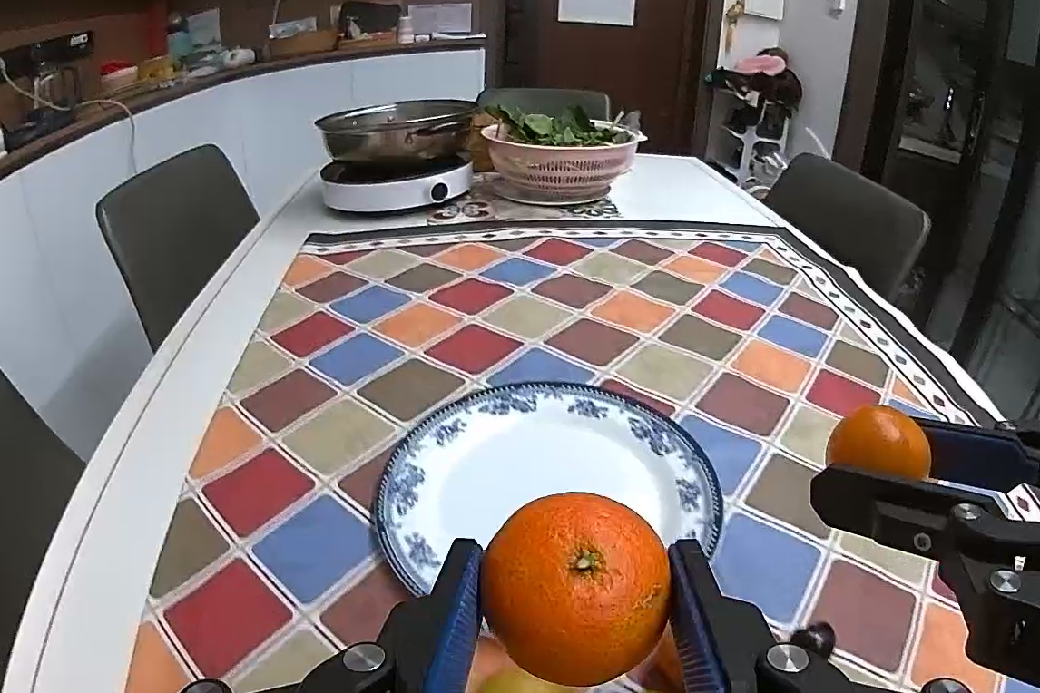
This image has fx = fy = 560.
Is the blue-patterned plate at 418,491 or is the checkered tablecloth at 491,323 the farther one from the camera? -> The checkered tablecloth lies farther out.
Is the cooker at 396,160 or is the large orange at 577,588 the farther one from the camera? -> The cooker lies farther out.
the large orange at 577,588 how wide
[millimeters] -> Just about 37 millimeters.
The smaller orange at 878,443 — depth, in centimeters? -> Approximately 14.0 centimeters.
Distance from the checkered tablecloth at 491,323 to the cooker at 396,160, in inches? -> It's about 15.3 inches.
